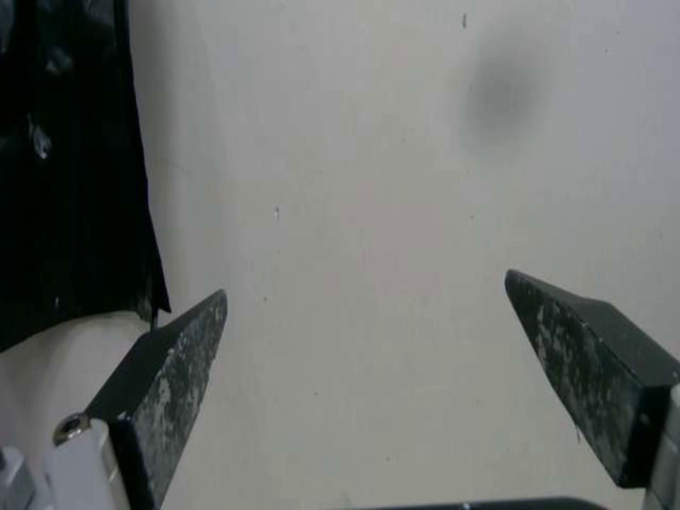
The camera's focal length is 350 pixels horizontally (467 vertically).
What distance is the point at column 246, row 135 from the camera at?
Options: 12.6 centimeters | 22.5 centimeters | 40.0 centimeters
40.0 centimeters
Which is closer: the point at column 291, row 379, the point at column 307, row 41?
Options: the point at column 307, row 41 | the point at column 291, row 379
the point at column 307, row 41
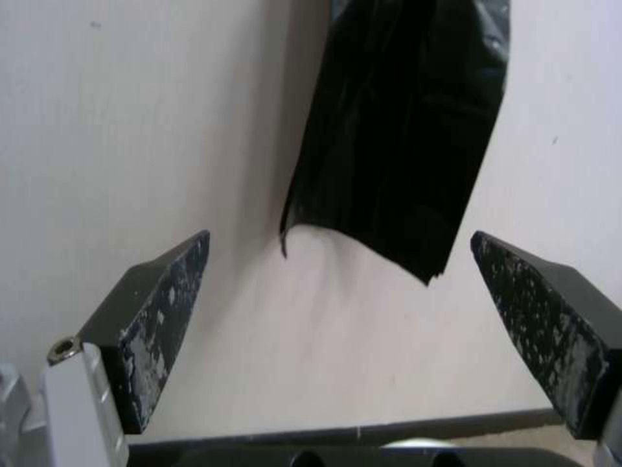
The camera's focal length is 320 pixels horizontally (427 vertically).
What distance is the point at column 70, row 218 from the camera at?
Options: 35.3 centimeters | 67.3 centimeters
35.3 centimeters
Which is closer: the point at column 40, row 320, the point at column 313, row 307?
Options: the point at column 40, row 320 | the point at column 313, row 307
the point at column 40, row 320
